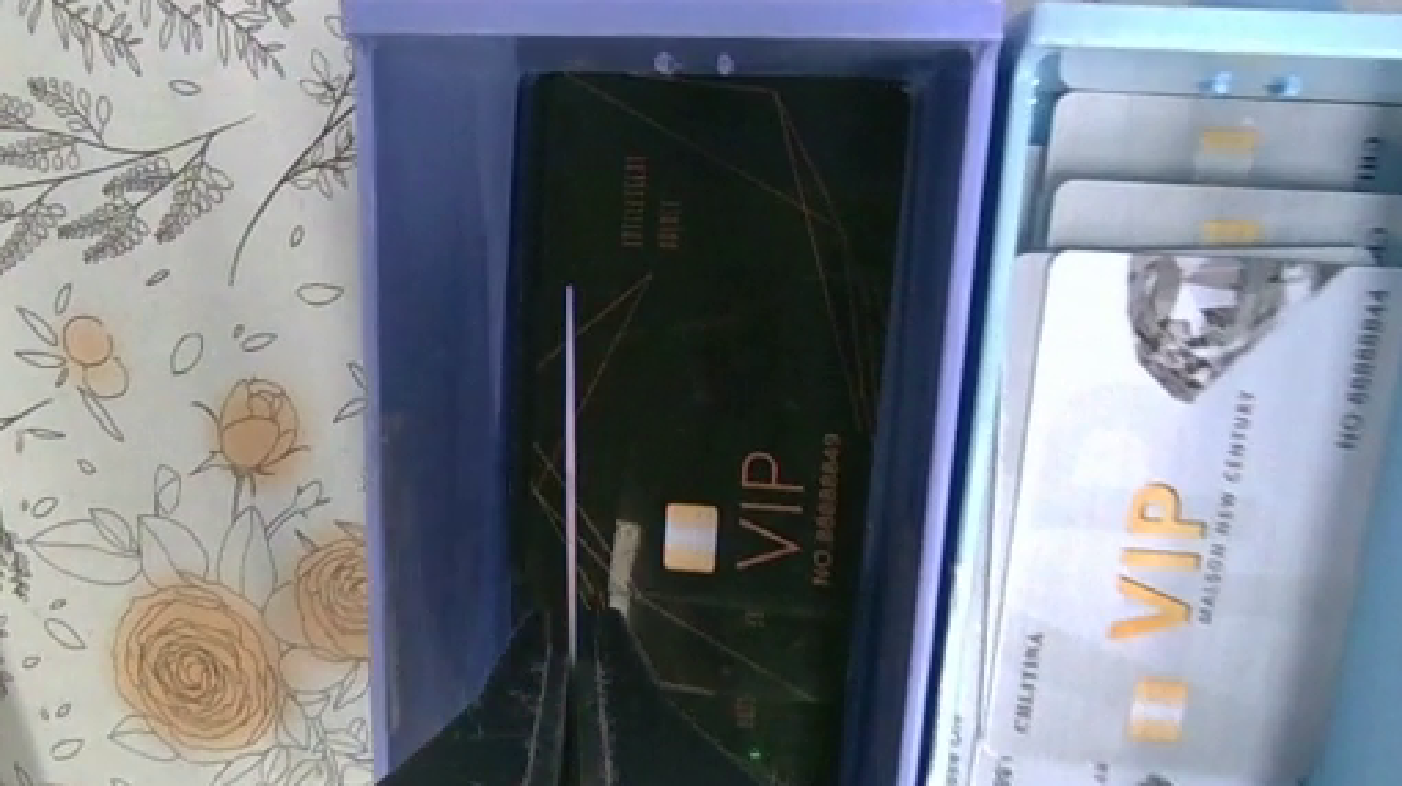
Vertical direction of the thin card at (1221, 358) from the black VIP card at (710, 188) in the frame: down
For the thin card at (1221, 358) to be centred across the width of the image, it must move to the left.
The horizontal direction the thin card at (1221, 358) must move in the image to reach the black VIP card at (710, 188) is left.
